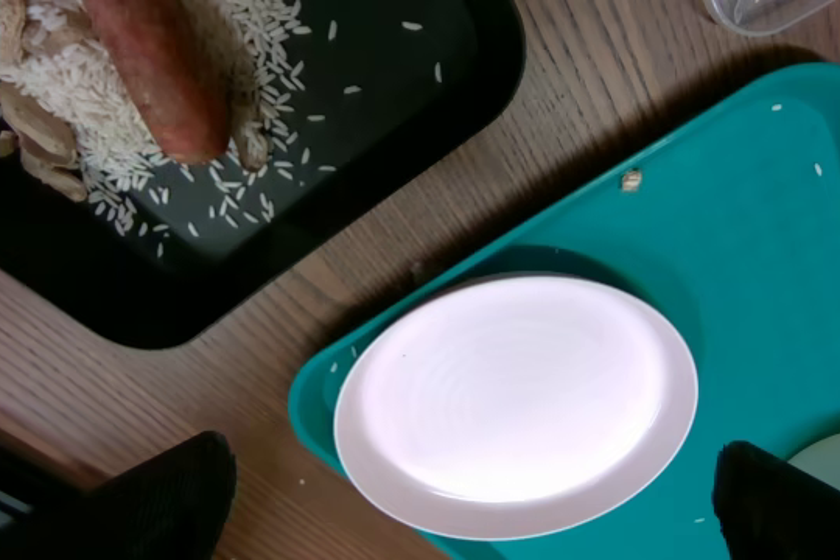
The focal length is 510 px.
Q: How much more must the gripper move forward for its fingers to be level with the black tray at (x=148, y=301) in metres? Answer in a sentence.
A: I'd say 0.110 meters.
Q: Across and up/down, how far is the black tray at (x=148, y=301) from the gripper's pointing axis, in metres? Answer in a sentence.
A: Go 0.134 meters left and 0.025 meters down.
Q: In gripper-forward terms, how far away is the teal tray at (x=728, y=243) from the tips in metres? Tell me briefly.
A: 0.154 meters more.
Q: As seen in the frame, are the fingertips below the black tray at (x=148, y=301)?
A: Yes.
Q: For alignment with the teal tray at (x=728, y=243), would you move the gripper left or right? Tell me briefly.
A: Right!
